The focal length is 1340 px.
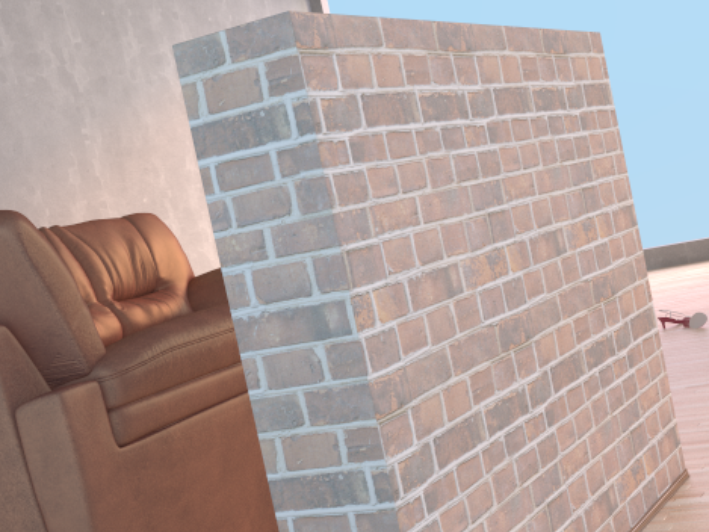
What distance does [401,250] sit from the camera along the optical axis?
2.02 meters

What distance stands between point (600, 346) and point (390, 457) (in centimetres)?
97

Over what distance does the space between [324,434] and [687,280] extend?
234 inches

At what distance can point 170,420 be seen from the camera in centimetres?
279

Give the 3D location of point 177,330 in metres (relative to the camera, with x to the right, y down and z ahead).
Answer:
(-0.37, 0.14, 2.85)

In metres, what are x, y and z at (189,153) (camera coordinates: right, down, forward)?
(-0.97, -0.66, 7.97)

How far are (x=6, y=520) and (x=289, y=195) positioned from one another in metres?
1.13

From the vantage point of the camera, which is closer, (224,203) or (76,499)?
(224,203)

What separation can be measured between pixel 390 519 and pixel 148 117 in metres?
6.05

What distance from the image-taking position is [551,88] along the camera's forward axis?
2720 mm

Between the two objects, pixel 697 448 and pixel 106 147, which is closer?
pixel 697 448

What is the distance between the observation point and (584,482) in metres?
2.53

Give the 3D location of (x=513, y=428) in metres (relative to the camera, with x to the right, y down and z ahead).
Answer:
(0.27, 0.28, 2.27)

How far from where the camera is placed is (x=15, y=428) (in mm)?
2593

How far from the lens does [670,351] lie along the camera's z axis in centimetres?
507

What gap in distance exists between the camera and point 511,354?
91.3 inches

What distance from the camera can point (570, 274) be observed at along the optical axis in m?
2.65

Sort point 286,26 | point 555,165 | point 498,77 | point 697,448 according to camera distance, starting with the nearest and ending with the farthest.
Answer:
point 286,26 → point 498,77 → point 555,165 → point 697,448

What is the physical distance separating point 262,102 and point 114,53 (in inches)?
230

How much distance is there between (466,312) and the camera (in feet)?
7.16

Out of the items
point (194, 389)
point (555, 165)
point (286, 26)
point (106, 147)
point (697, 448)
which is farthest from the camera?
point (106, 147)

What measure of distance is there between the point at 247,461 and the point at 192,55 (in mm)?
1352

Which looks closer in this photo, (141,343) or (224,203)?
(224,203)
